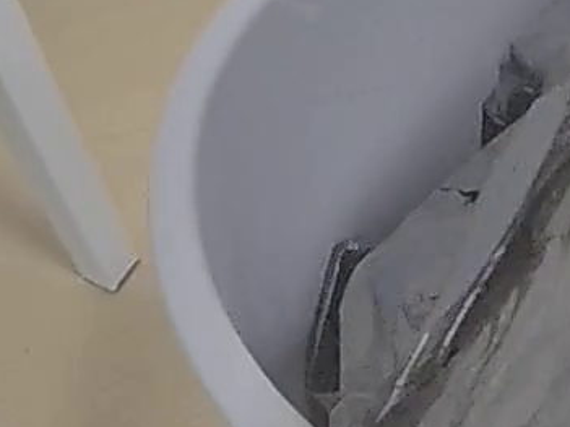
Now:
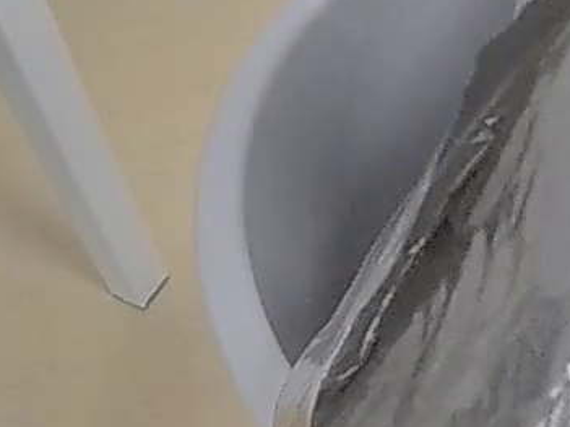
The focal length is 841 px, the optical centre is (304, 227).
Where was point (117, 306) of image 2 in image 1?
[88, 290]
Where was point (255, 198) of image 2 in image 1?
[209, 178]
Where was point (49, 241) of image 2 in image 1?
[21, 227]
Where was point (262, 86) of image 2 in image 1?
[216, 71]
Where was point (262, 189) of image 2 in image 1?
[216, 169]
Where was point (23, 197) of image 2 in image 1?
out of view
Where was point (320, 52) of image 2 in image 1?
[274, 38]
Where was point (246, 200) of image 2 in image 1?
[199, 180]
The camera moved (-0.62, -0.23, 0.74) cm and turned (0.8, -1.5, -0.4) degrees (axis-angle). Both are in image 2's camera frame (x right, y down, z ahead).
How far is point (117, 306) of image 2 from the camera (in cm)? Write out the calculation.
Match in image 1: (88, 290)
Lens distortion: small
Corrected for the turn = (88, 290) rotated by (-0.8, 1.5, 0.4) degrees = (111, 300)
Parallax in x = 111 - 117 = -6 px, too small to triangulate
Depth by eye ~ 46.6 cm
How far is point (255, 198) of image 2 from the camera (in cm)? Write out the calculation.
Match in image 1: (209, 178)
Lens distortion: small
Corrected for the turn = (209, 178) rotated by (-0.8, 1.5, 0.4) degrees = (232, 189)
Parallax in x = 232 - 255 = -23 px
Pixels from centre = 232 - 304 = -72 px
Depth = (focal length * move right - pixels from centre * move ahead) / parallax = (841 * (-0.62) - (-72) * 0.74) / (-23) = (-521.42 - (-53.28)) / (-23) = -468.14 / (-23) = 20.4 cm
